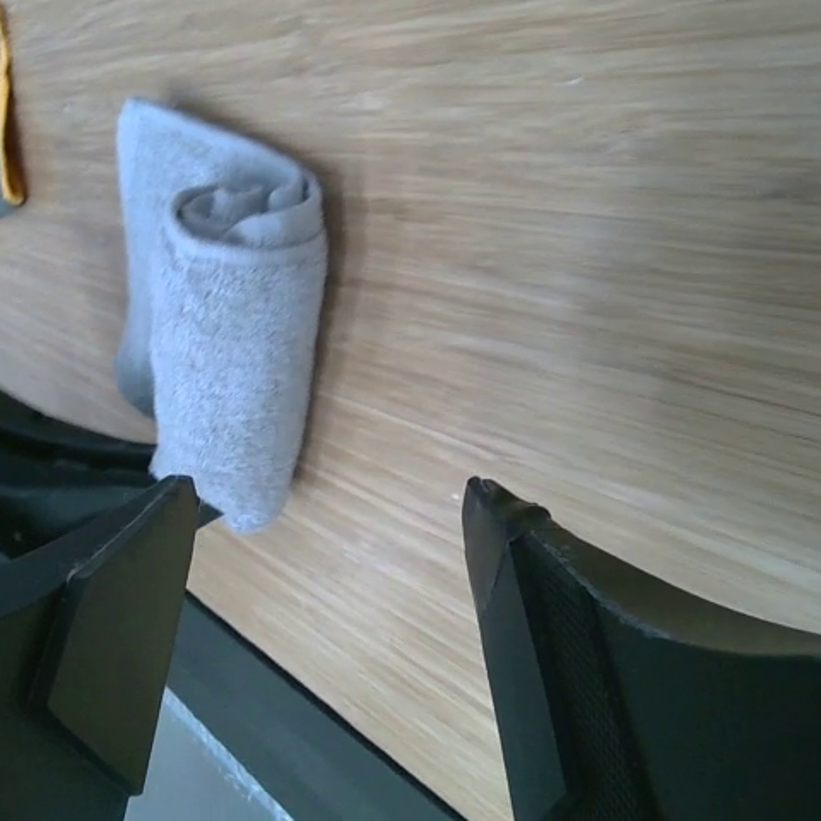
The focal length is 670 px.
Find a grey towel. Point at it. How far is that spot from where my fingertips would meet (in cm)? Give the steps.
Where the fingertips would meet: at (326, 490), depth ≈ 14.9 cm
Grey towel: at (224, 231), depth ≈ 19.6 cm
Forward = object depth - fingertip depth = 19.6 - 14.9 = 4.7 cm
Right of the fingertips ≈ -3.1 cm
Down from the fingertips ≈ -7.0 cm
Distance = sqrt(forward^2 + right^2 + down^2) = sqrt(4.7^2 + (-3.1)^2 + (-7.0)^2) = 9.0 cm
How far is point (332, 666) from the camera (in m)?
0.304
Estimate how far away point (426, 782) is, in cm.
27.8
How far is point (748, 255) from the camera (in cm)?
13.1
